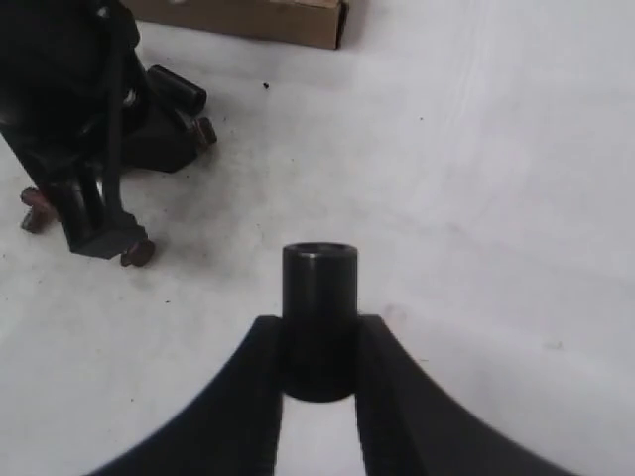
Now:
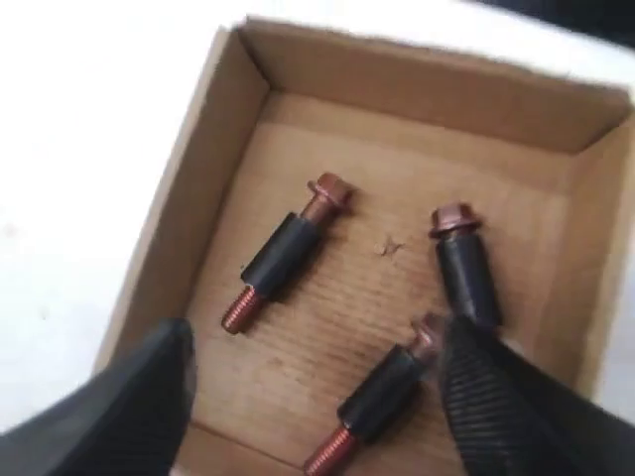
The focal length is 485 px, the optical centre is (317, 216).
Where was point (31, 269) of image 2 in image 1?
out of view
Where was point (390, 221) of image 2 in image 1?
out of view
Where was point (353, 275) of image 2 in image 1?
out of view
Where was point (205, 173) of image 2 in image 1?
out of view
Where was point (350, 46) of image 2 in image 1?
out of view
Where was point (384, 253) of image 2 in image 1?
out of view
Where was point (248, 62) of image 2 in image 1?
out of view
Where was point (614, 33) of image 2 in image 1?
out of view
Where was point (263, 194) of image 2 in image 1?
out of view
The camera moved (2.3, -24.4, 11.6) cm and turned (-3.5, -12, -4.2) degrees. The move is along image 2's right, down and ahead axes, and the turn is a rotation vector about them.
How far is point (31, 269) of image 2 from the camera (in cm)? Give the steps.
Match in image 1: out of view, so can't triangulate
Estimated depth ≈ 23.9 cm
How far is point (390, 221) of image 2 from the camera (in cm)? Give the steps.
Match in image 1: out of view, so can't triangulate
Estimated depth ≈ 21.5 cm
